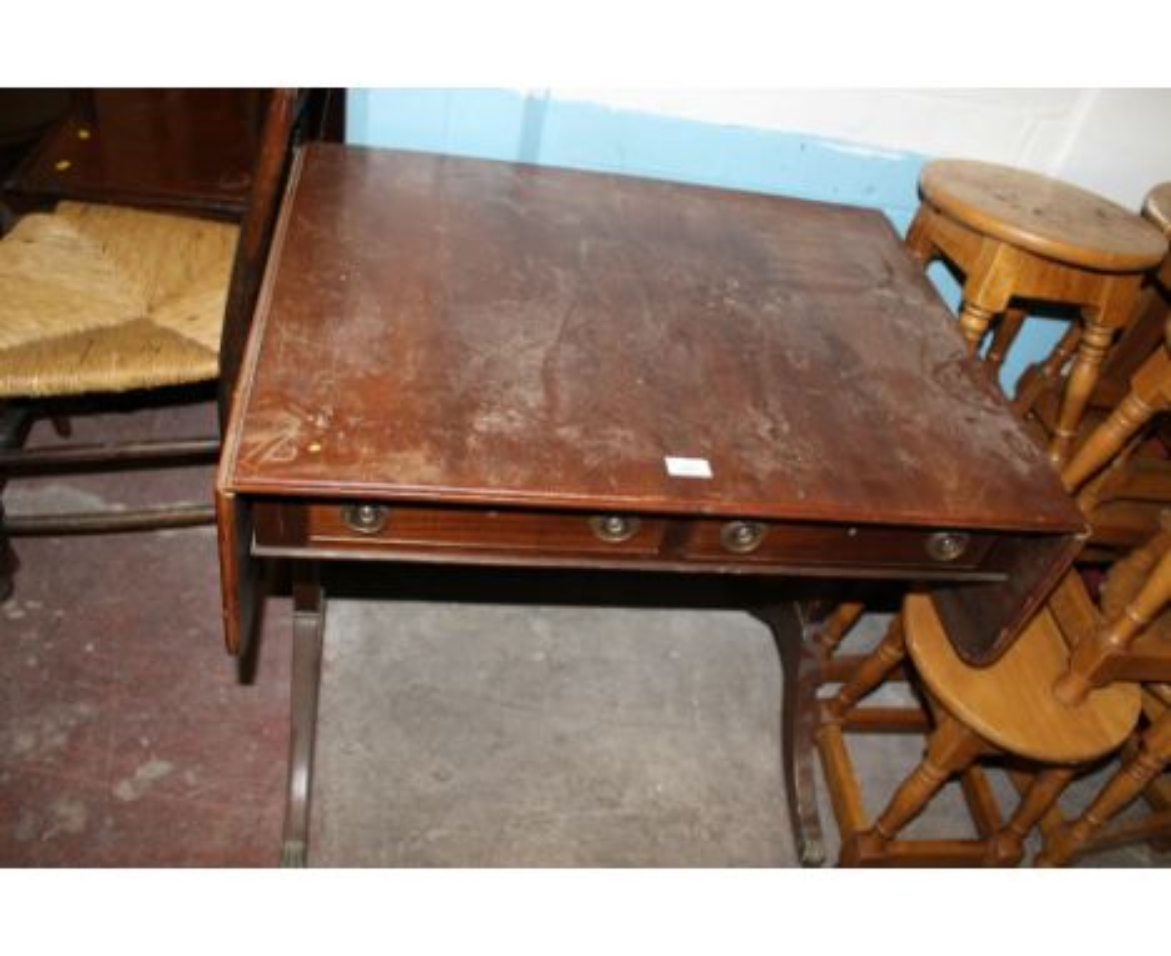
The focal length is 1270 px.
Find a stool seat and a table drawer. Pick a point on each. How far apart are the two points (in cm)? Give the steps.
Stool seat: at (1019, 691), depth: about 155.4 cm
Table drawer: at (456, 529), depth: about 125.3 cm
Difference in the image plane: about 69.2 cm
Depth difference = 155.4 - 125.3 = 30.1 cm
Straight-line distance = sqrt(difference in the image plane^2 + depth difference^2) = sqrt(69.2^2 + 30.1^2) = 75.5 cm
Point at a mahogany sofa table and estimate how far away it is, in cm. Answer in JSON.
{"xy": [616, 409], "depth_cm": 128.9}
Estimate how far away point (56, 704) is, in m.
1.70
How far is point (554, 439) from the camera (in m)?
1.24
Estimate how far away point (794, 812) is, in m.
1.77
